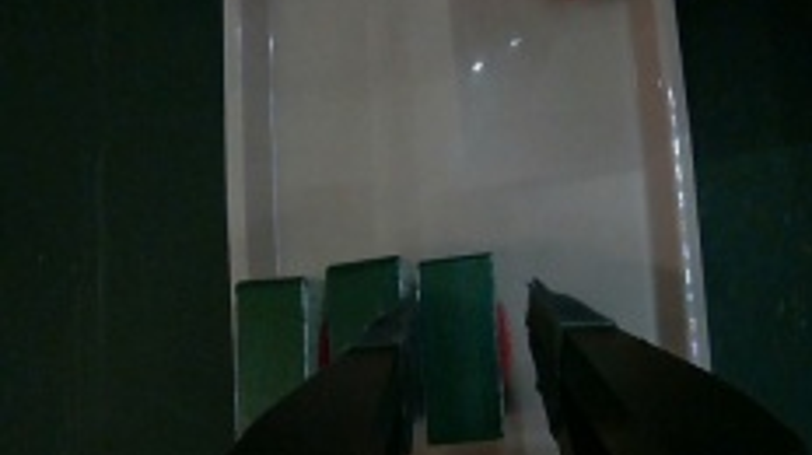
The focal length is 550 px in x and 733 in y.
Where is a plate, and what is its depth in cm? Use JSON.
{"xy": [386, 54], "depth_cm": 18.7}
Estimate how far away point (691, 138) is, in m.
0.175
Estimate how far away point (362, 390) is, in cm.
9.7
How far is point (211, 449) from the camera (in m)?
0.180
